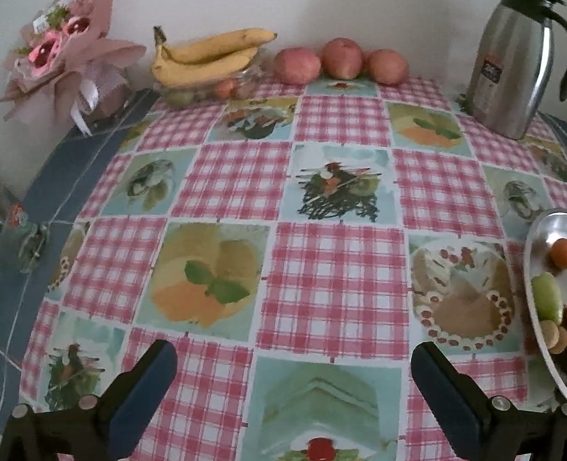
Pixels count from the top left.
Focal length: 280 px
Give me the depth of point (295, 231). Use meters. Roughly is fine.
0.27 m
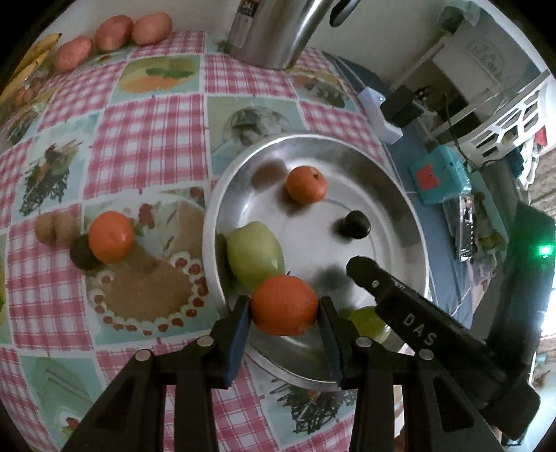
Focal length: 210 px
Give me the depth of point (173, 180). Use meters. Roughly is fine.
0.16 m
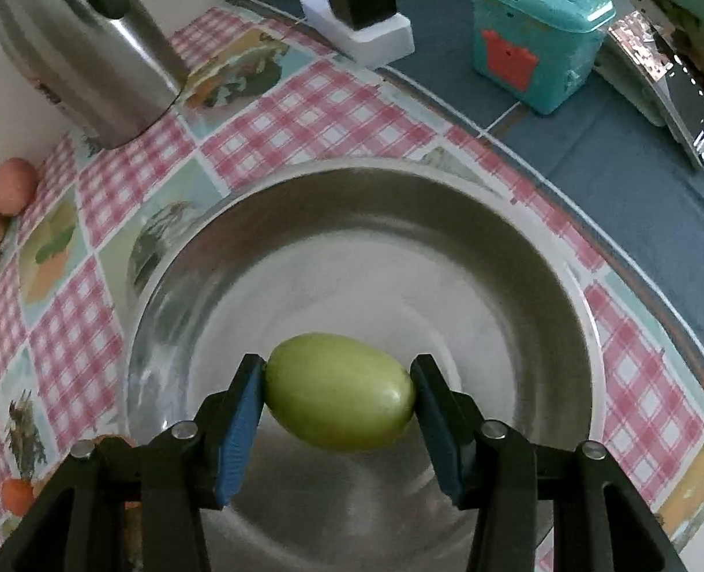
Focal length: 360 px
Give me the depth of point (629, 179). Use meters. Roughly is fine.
0.17 m
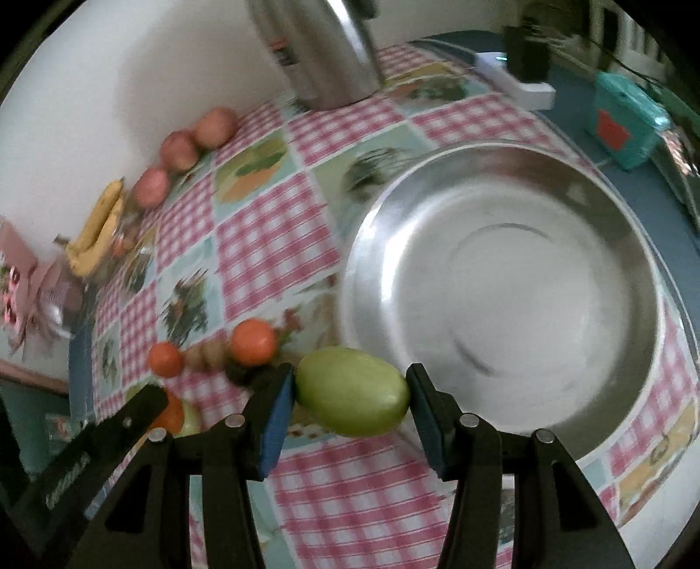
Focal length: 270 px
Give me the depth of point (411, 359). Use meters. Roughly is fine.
0.17 m
